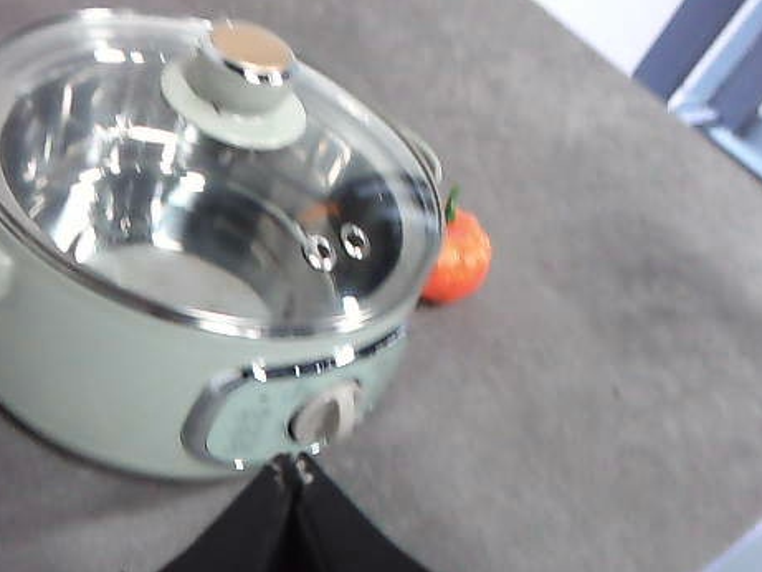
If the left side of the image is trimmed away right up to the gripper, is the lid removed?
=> Yes.
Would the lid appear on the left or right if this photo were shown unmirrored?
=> Left.
